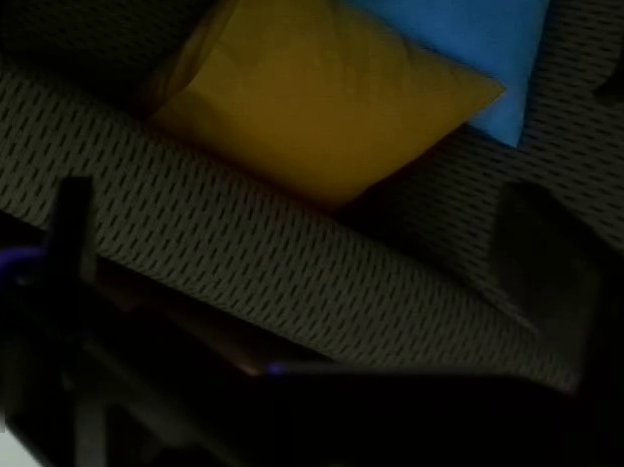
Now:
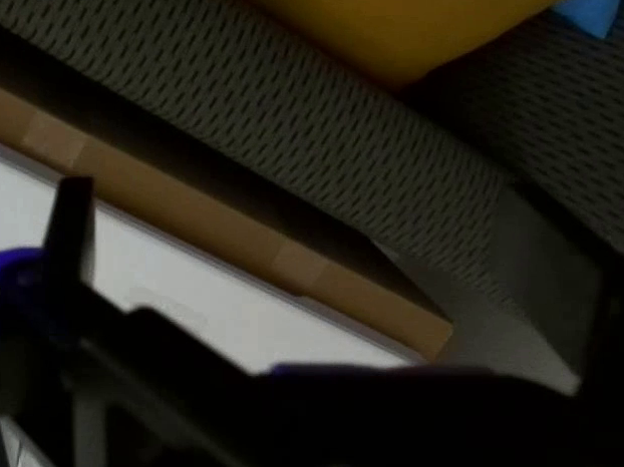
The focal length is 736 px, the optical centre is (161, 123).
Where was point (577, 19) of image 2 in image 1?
[489, 130]
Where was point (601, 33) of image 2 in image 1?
[513, 142]
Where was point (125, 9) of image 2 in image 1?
[75, 164]
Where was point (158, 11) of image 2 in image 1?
[105, 163]
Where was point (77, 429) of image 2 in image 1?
on the gripper
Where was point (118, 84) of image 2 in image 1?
hidden
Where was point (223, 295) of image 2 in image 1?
hidden
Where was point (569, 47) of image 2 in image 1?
[487, 156]
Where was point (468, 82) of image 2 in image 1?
[402, 194]
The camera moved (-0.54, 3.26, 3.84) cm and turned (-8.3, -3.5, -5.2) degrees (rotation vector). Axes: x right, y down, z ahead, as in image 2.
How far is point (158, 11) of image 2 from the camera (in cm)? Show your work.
In image 1: (105, 163)
Lens distortion: small
Corrected for the turn = (105, 163) rotated by (8.3, 3.5, 5.2) degrees = (151, 53)
Disparity in y = 53 - 11 = 42 px
Pixels from centre = 53 - 123 = -70 px
Depth = (focal length * move down - pixels from centre * move ahead) / disparity = (736 * 3.26 - (-70) * 3.84) / 42 = (2399.36 - (-268.8)) / 42 = 2668.16 / 42 = 63.5 cm
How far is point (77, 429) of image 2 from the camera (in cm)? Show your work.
In image 1: it moves with the camera, so can't triangulate
Depth by eye: about 9.9 cm
